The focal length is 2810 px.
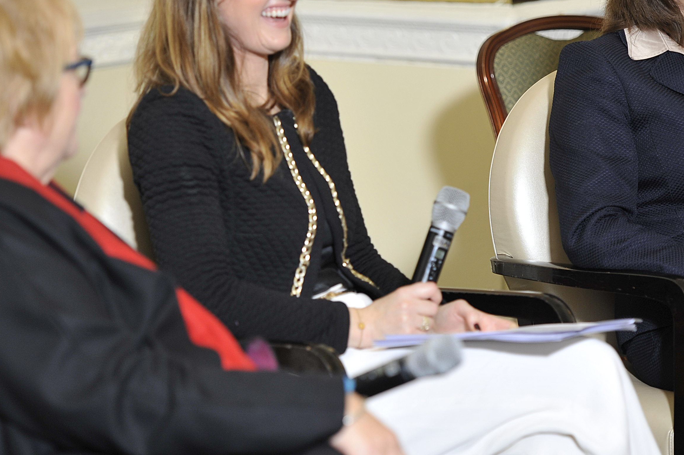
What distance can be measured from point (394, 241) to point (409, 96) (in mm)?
509

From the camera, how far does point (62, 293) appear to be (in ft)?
9.10

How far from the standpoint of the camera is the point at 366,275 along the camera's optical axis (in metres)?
4.41

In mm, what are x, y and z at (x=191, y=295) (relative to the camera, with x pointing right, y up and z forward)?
(-200, -91, 3753)

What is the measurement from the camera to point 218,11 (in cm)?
409

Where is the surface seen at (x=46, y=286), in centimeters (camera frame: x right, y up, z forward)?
(-29, -6, 276)

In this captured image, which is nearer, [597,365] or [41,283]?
[41,283]

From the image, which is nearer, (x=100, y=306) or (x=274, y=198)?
(x=100, y=306)

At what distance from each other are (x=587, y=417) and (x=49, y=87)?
109cm

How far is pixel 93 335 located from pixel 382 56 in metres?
4.56

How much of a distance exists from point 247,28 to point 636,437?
0.86 metres

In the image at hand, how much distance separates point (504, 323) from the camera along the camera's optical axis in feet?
13.7

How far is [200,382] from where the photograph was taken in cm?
284

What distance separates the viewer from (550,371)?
12.5 feet

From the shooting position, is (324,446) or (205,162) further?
(205,162)

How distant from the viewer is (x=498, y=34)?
574 cm

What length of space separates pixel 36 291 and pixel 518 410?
44.7 inches

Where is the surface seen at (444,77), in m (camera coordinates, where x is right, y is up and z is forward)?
(0.26, 0.38, 7.11)

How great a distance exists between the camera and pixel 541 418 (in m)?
3.69

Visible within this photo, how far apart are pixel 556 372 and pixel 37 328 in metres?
1.23

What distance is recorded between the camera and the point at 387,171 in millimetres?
7475
